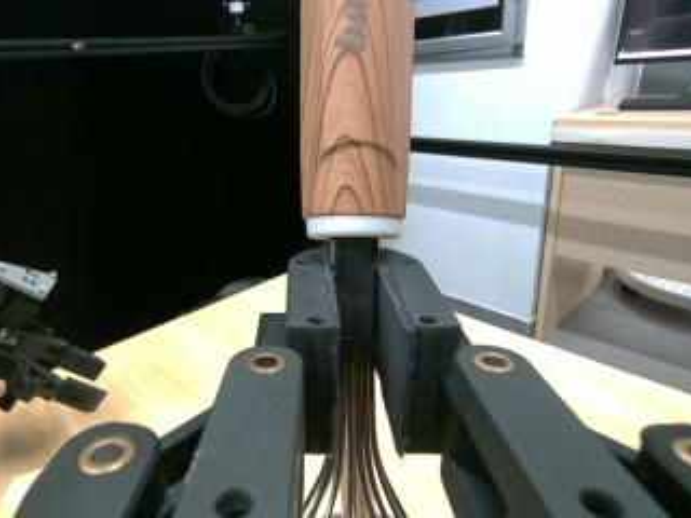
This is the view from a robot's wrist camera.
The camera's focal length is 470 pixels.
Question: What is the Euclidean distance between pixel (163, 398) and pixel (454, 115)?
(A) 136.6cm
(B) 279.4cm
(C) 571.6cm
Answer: A

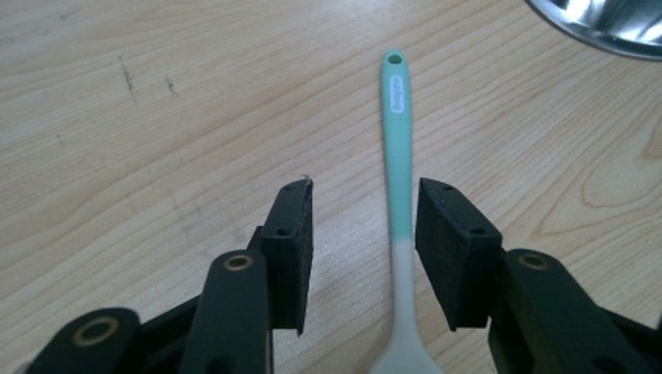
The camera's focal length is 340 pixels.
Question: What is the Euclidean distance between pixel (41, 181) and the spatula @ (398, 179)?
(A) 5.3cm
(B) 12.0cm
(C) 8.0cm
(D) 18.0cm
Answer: D

